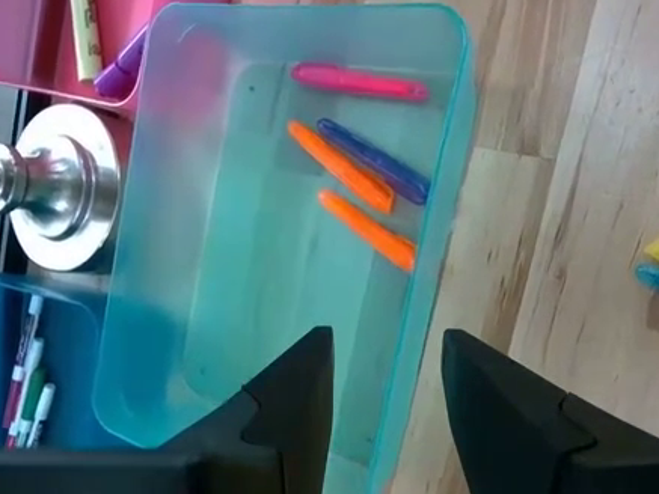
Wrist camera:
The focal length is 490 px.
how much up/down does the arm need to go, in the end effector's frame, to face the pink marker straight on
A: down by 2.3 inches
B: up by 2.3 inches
B
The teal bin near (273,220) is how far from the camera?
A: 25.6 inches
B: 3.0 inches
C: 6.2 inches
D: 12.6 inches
D
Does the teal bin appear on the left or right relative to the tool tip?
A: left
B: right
A
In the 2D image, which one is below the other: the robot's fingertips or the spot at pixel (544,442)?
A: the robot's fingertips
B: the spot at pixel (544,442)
B
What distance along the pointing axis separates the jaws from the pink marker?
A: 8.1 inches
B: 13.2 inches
A
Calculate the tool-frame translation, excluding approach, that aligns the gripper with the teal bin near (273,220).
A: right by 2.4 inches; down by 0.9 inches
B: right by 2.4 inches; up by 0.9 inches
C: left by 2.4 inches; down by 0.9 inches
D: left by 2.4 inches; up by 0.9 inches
C
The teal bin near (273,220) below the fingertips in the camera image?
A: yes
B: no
B
